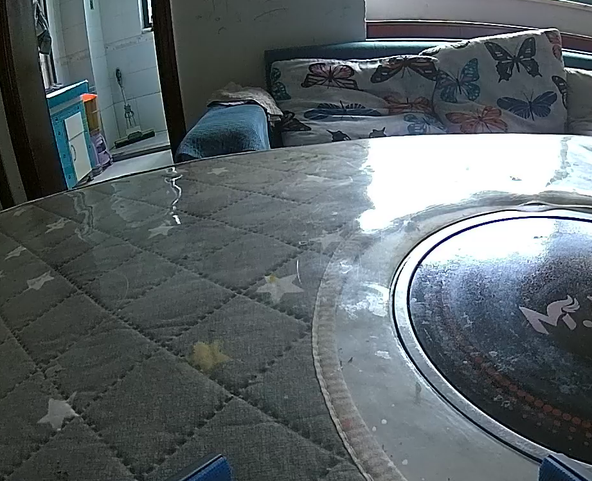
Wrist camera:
Distance from camera: which is greater, pixel x=236, y=267 or pixel x=198, y=62? pixel x=198, y=62
Which sits in front relative to the camera, pixel x=99, y=129 or pixel x=144, y=229? pixel x=144, y=229
Give the 3D distance separating pixel x=99, y=129 and pixel x=198, y=62. Report lengths in centimetres. Leave out the unit. 198
Estimate depth: pixel x=468, y=422. Report lengths in centimetres. Leave out the unit. 16
Depth-wise, which is further back, pixel x=313, y=81 or pixel x=119, y=125? pixel x=119, y=125
